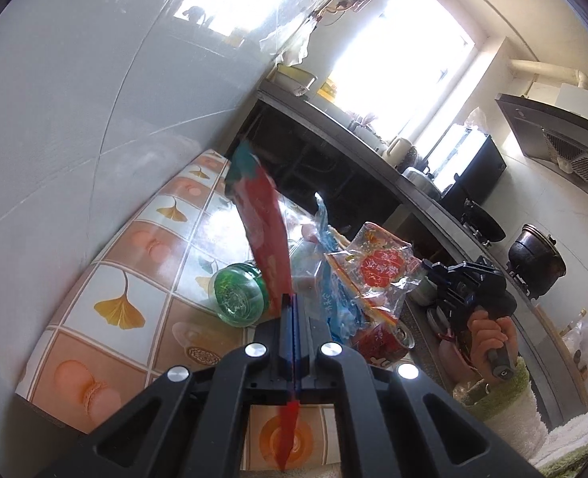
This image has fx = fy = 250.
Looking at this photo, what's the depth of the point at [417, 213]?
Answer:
44.3 in.
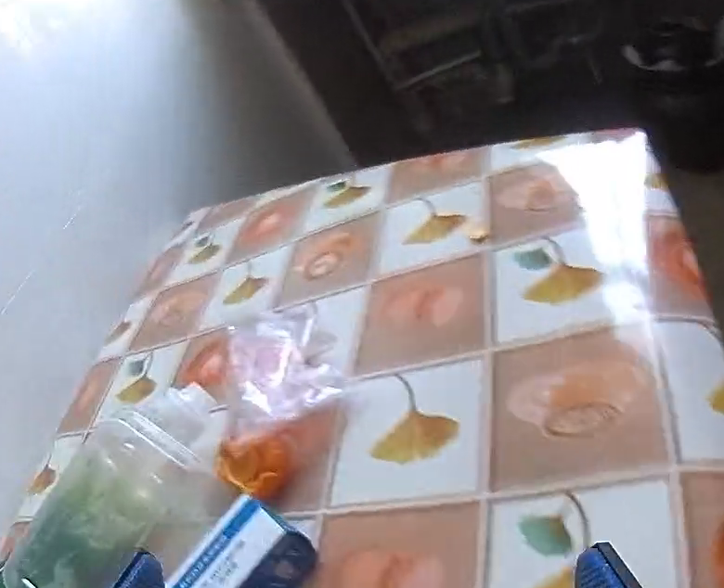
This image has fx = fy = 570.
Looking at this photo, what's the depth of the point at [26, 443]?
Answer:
20.9 in.
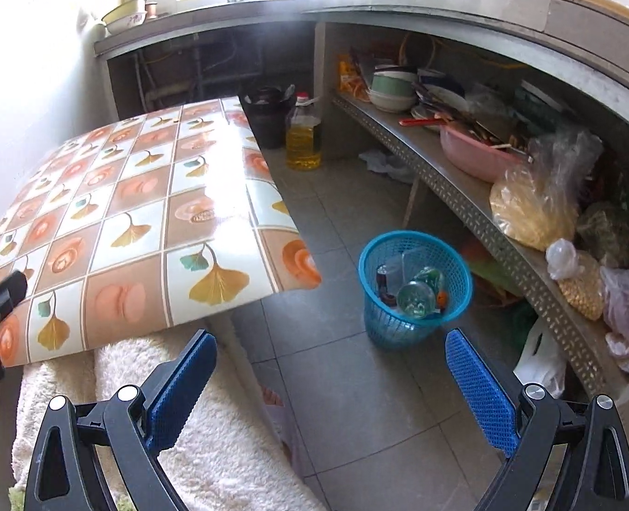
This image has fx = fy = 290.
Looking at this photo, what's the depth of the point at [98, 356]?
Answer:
7.7 in.
